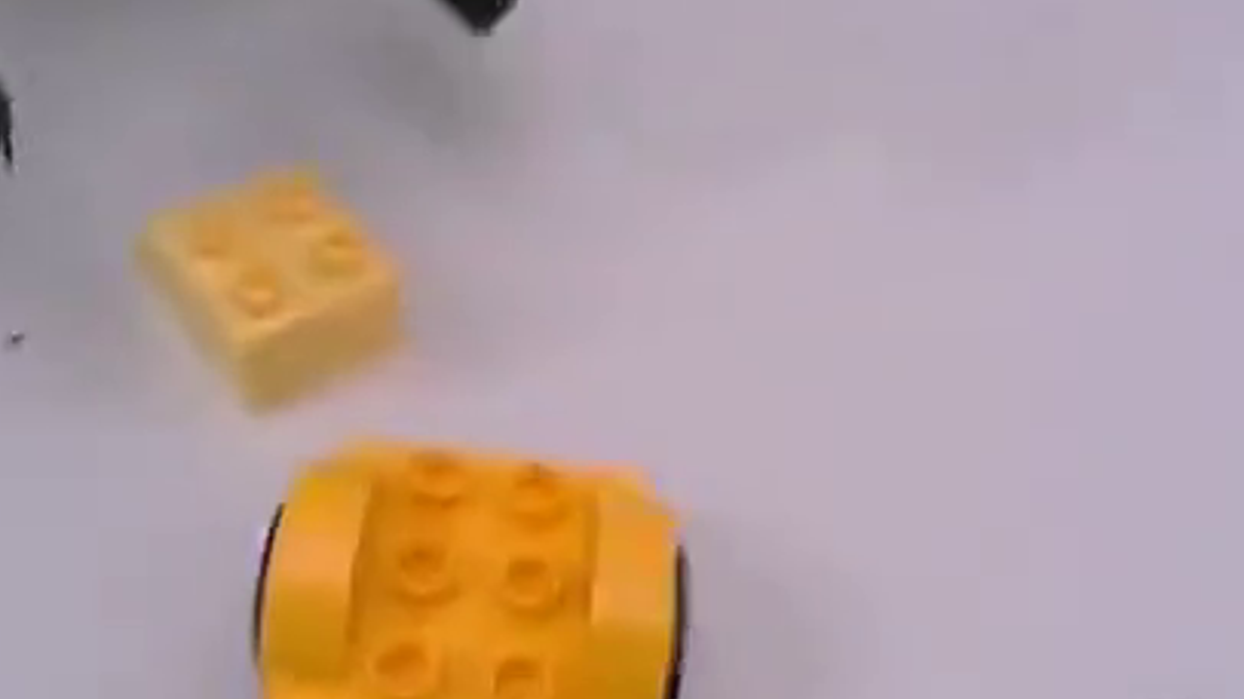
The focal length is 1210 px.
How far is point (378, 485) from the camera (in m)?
0.175
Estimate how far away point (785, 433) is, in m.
0.223
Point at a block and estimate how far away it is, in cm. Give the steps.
Location: (271, 271)
Endpoints: (219, 195), (344, 373)
Span in pixels = √((344 − 219)² + (373 − 195)²) = 218 px
True span ≈ 4.0 cm
Distance from the camera = focal length × true span / span in pixels = 1210 × 4.0 / 218 = 22.2 cm
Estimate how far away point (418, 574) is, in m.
0.171
